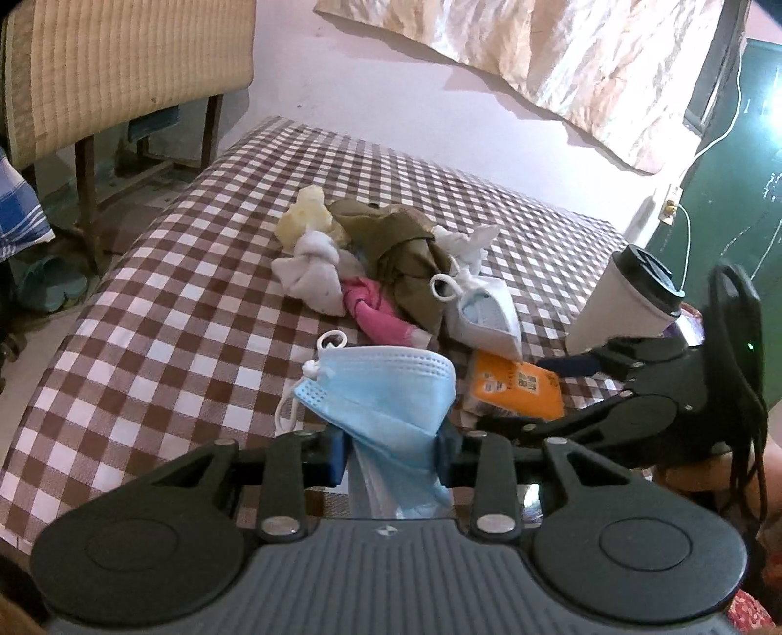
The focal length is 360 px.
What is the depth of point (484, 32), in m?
0.74
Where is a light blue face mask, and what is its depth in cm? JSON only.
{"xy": [386, 386], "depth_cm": 13.2}
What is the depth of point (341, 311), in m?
0.25
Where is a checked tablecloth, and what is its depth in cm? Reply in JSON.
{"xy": [162, 313], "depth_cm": 19.6}
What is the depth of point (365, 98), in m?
0.92
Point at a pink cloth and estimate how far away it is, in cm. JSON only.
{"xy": [377, 313], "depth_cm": 23.4}
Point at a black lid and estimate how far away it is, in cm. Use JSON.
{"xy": [649, 278], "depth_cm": 22.7}
